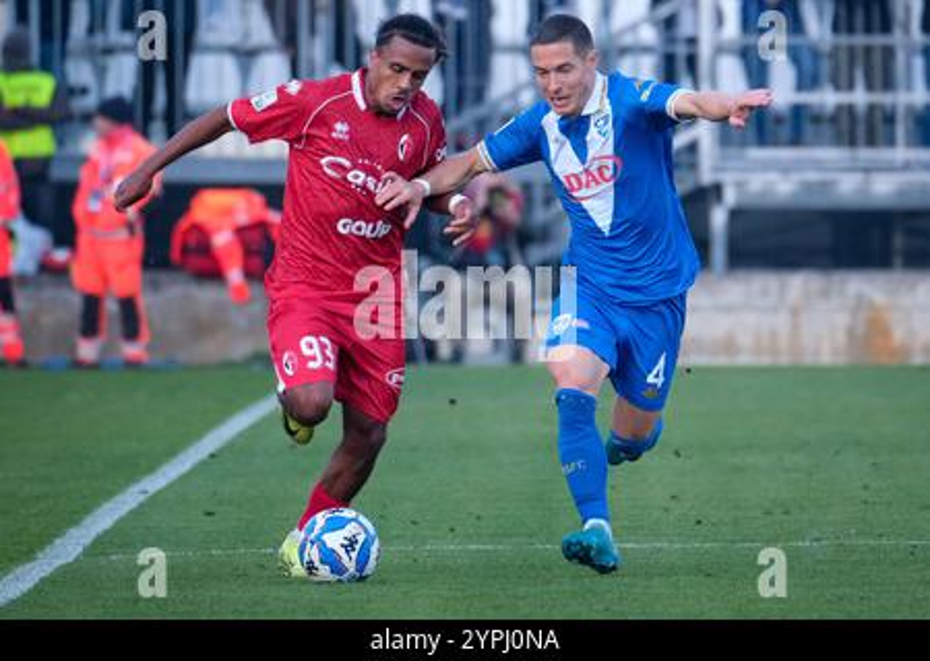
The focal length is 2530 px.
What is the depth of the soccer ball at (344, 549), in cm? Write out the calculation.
Edges: (298, 544), (380, 544)
Physical size ≈ 30.7 cm
Size in the image = 380 − 298 = 82 px
Depth = focal length × physical size ÷ size in the image = 2530 × 30.7 ÷ 82 = 947.2 cm
